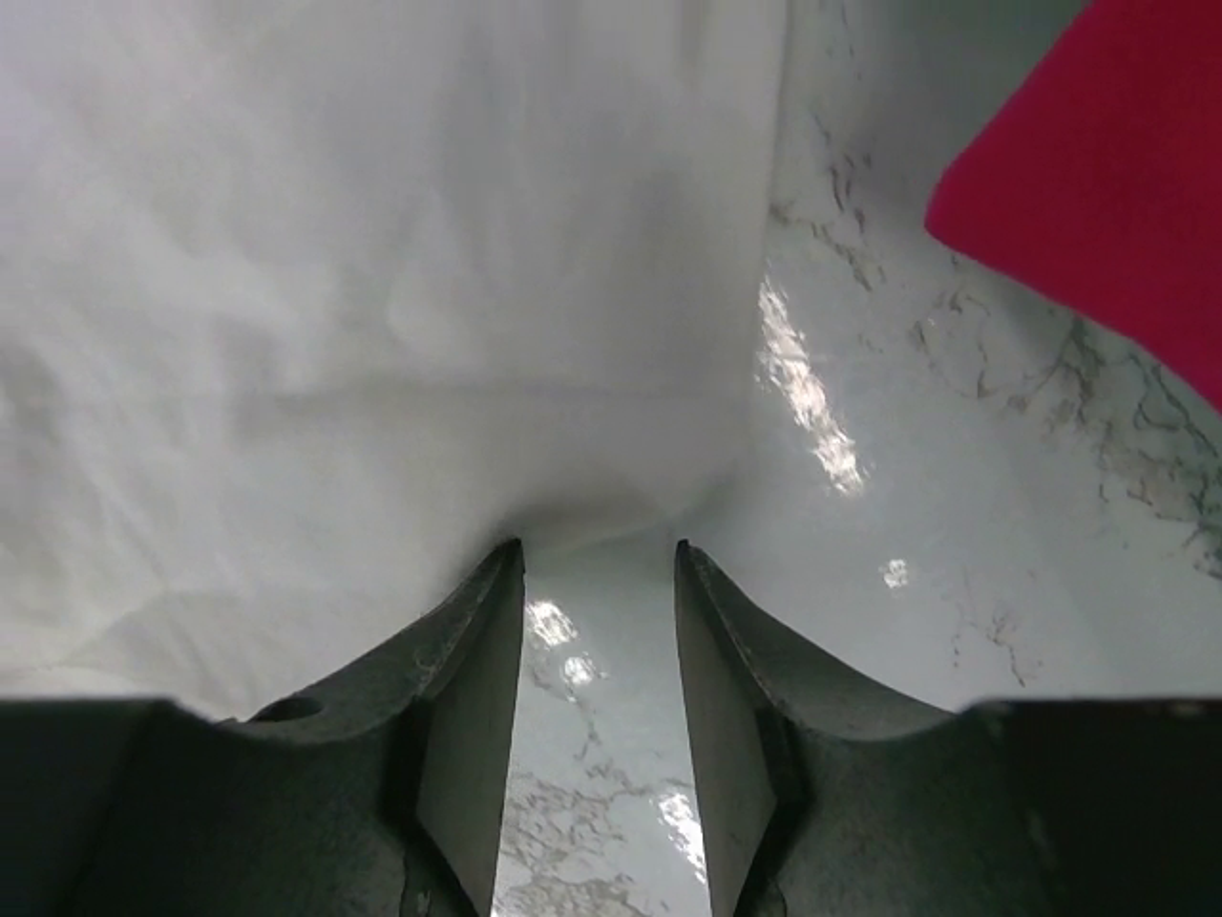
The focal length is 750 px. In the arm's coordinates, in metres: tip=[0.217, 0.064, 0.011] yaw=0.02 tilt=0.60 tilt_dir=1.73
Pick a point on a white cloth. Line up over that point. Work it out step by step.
White cloth: pixel (379, 281)
Going straight down, the gripper lands at: (599, 557)
Error right in the image ≈ -0.041 m
Error up in the image ≈ 0.055 m
Image right, in the arm's axes = (cos(yaw), sin(yaw)) = (cos(0.02), sin(0.02)) = (1.000, 0.020)
Image up, in the arm's axes = (-sin(yaw), cos(yaw)) = (-0.020, 1.000)
Move = error right · image right + error up · image up = -0.041 · (1.000, 0.020) + 0.055 · (-0.020, 1.000) = (-0.042, 0.054) m
New position = tip + move = (0.217, 0.064) + (-0.042, 0.054) = (0.175, 0.118) m
Length of the move = √((-0.042)² + 0.054²) = 0.068 m
Lined up before moving (within 0.02 m)? 0.068 ≥ 0.02, so no
